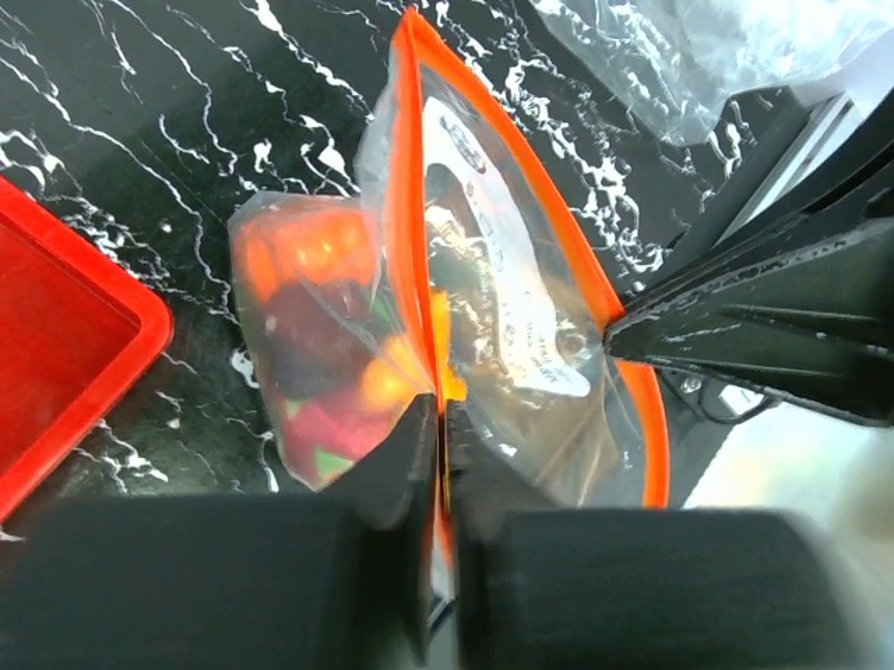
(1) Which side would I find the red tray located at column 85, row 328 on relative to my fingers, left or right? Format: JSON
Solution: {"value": "left"}
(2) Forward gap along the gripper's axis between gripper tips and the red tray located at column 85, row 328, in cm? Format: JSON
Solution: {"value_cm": 13.4}
